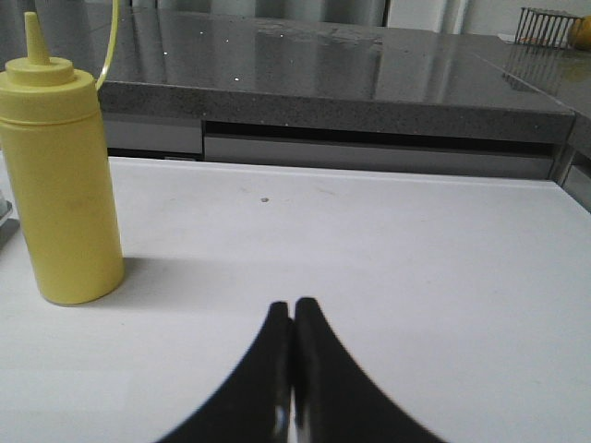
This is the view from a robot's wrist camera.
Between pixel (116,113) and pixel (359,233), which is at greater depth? Pixel (116,113)
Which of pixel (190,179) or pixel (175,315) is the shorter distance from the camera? Pixel (175,315)
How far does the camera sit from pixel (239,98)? Approx. 53 centimetres
